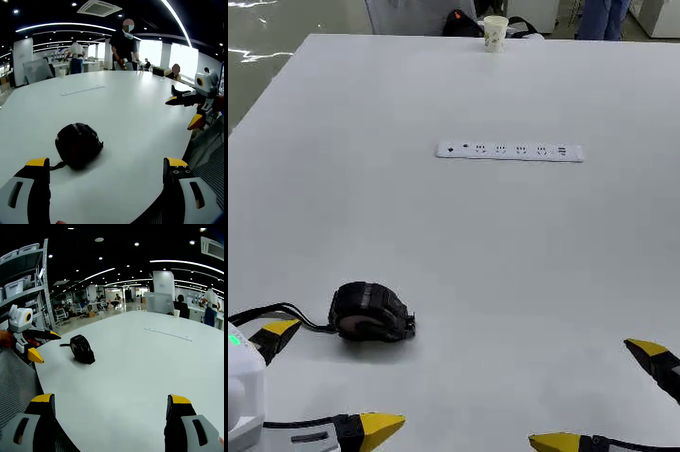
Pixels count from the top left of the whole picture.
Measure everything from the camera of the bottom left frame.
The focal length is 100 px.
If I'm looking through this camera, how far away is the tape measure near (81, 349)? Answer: 0.30 meters
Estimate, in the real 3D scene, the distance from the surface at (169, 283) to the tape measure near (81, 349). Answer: 5.40 meters
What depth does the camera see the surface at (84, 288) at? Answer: 4.97 meters
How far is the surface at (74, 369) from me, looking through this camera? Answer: 0.29 meters
